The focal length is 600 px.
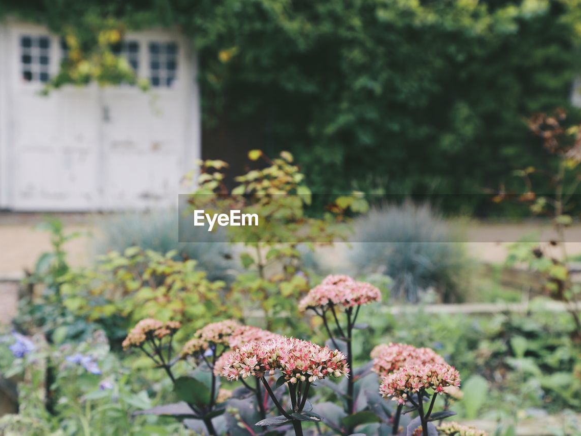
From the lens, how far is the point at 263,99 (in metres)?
8.21

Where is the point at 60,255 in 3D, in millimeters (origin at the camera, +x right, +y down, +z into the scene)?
(-941, 153, 2442)

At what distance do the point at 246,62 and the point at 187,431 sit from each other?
648 centimetres

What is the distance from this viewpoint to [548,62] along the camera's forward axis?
870cm

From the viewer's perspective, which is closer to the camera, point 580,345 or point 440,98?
point 580,345

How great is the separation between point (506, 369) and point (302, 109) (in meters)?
6.13

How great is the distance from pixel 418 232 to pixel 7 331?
248 centimetres

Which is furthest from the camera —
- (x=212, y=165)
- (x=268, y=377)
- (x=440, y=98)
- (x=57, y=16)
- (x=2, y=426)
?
(x=440, y=98)

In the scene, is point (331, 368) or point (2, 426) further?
point (2, 426)

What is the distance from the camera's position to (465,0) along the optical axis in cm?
799

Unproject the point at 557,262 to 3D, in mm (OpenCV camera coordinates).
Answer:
(1041, 174, 2377)

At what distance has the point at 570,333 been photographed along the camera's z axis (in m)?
2.60

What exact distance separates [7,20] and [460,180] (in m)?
6.38

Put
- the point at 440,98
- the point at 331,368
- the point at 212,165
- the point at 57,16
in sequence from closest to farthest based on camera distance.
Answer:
the point at 331,368
the point at 212,165
the point at 57,16
the point at 440,98

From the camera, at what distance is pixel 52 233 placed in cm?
259

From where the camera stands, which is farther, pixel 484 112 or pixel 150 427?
pixel 484 112

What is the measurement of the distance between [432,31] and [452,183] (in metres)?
2.08

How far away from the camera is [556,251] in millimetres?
5736

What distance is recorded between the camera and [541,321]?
285cm

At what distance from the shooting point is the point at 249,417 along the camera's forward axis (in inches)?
46.7

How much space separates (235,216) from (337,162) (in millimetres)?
5713

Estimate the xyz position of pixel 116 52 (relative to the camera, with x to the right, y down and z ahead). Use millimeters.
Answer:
(-2309, -2187, 7925)

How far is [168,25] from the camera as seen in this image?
7.52 metres
